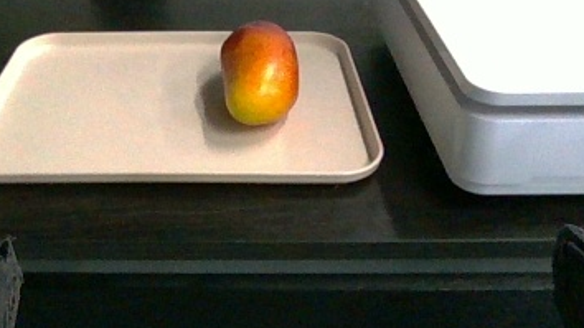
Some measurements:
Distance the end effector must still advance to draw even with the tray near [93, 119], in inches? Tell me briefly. About 14.5 inches along the axis.
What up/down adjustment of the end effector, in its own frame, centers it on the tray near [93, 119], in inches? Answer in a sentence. Move the gripper 8.2 inches down.
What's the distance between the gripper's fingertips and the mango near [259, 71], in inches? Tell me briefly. Around 15.4 inches, I'd say.
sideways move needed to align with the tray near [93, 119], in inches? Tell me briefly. Should be 4.3 inches left.
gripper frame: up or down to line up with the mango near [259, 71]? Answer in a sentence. The gripper should go down.
